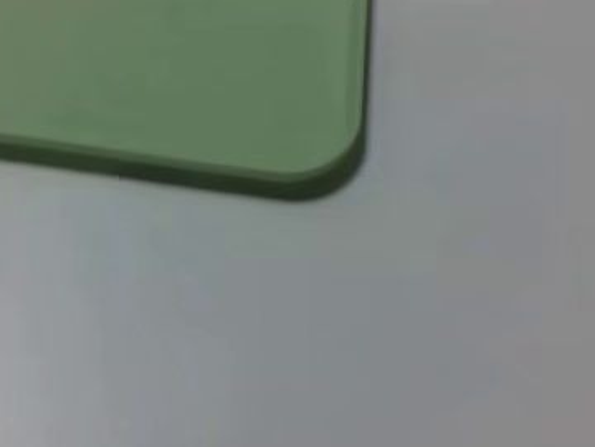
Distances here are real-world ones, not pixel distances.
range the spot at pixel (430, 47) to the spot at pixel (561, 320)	13.8 cm
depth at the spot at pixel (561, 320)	40.8 cm
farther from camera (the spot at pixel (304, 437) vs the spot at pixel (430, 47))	The spot at pixel (430, 47)
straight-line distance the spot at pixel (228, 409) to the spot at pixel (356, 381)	5.0 cm
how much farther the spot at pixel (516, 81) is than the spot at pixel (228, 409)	9.2 cm
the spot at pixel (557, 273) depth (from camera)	41.7 cm
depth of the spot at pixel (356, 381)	38.3 cm
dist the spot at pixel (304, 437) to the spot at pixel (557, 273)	12.6 cm
